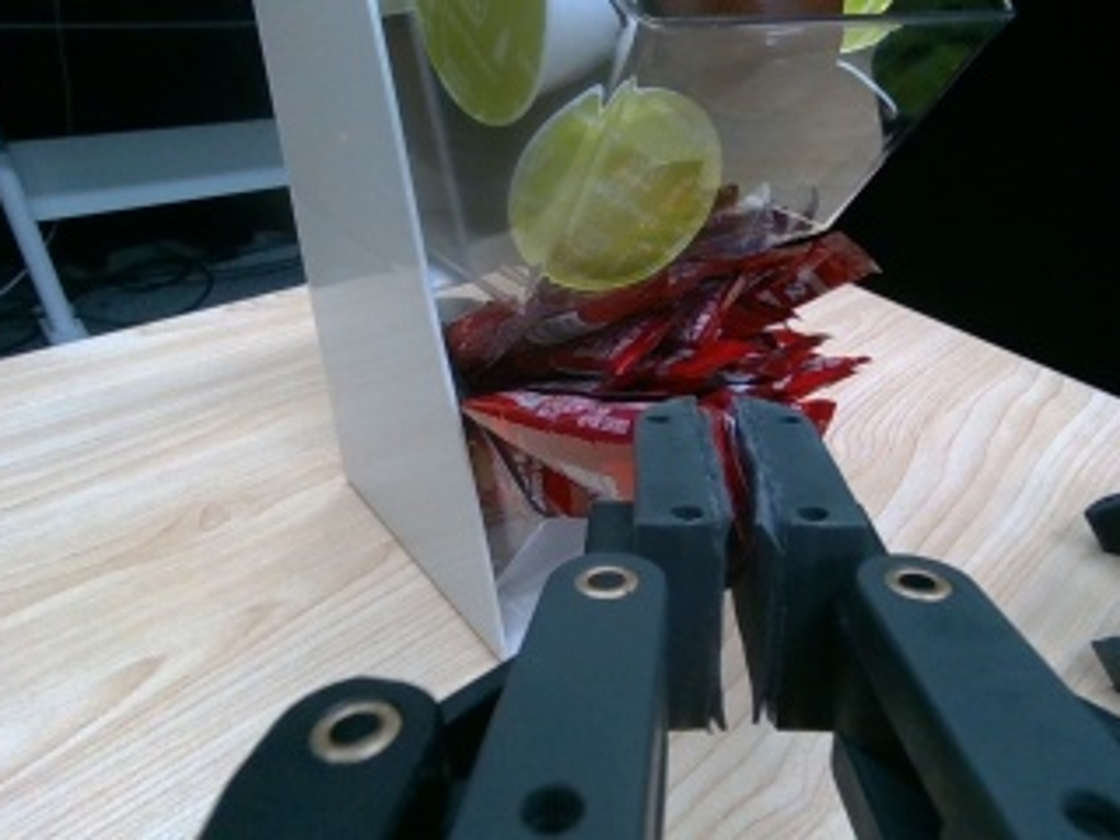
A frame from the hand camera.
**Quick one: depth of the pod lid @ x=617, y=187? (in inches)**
6.8 inches

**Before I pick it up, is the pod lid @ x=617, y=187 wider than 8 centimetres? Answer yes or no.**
no

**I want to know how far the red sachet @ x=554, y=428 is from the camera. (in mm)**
167 millimetres

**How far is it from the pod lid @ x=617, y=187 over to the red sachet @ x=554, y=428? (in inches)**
2.2 inches

